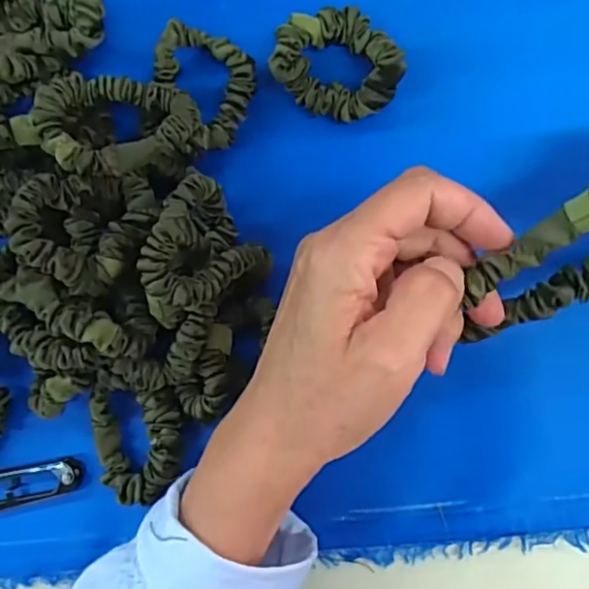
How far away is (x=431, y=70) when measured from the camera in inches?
13.65

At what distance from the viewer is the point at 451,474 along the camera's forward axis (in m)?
0.29

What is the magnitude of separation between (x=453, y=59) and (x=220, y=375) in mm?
227

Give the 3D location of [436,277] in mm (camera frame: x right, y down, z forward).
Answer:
(52, -6, 216)

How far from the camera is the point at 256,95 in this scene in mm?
312

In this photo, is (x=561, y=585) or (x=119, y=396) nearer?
(x=561, y=585)

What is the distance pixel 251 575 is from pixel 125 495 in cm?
9.2

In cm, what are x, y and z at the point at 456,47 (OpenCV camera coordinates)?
(9.5, -14.4, 34.5)

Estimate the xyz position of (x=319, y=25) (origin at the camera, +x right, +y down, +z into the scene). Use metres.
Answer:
(0.012, -0.131, 0.288)

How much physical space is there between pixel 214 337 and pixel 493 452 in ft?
0.48

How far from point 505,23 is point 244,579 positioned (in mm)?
321

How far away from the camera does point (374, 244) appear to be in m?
0.21

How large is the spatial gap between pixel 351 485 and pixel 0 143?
0.24 metres

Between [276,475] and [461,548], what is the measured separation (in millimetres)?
117

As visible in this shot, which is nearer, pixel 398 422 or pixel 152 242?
pixel 152 242

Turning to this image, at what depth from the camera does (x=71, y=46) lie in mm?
283

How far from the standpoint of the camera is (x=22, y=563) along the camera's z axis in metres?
0.32

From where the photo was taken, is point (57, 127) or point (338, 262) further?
point (57, 127)

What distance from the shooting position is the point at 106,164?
0.28 m

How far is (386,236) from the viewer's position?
0.21 metres

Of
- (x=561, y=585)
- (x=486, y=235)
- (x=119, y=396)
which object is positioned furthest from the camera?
(x=119, y=396)

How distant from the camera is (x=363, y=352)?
202 millimetres

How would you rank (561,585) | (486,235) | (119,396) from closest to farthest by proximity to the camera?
(486,235)
(561,585)
(119,396)
